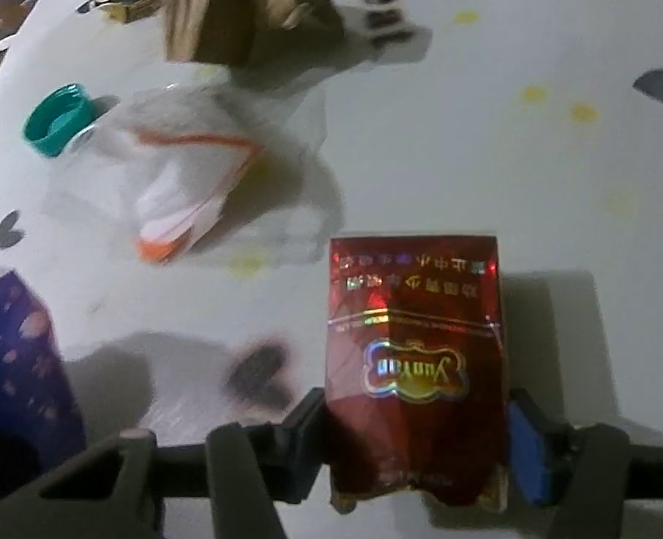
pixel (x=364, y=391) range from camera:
5.2 inches
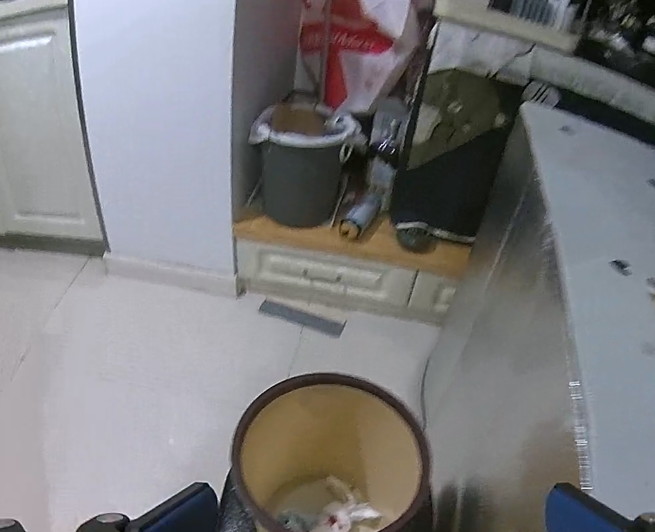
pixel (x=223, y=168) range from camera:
47.7 inches
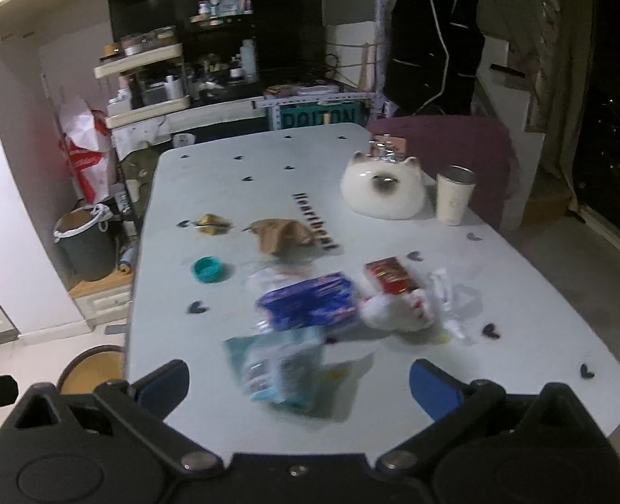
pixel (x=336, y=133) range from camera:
43.2 inches
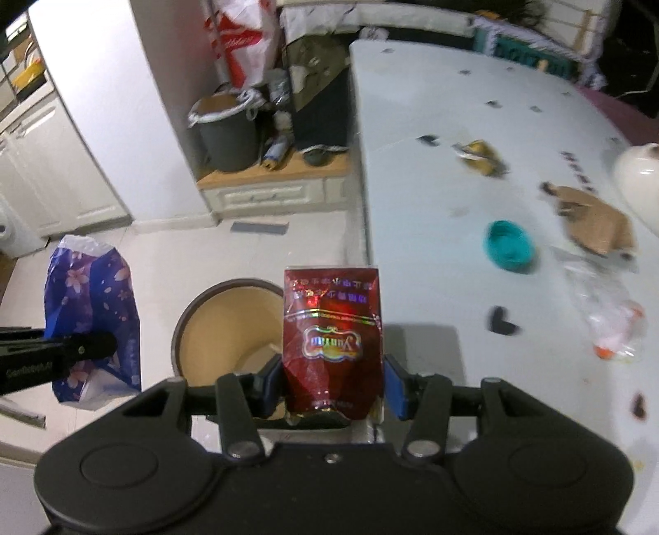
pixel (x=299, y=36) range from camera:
27.3 inches
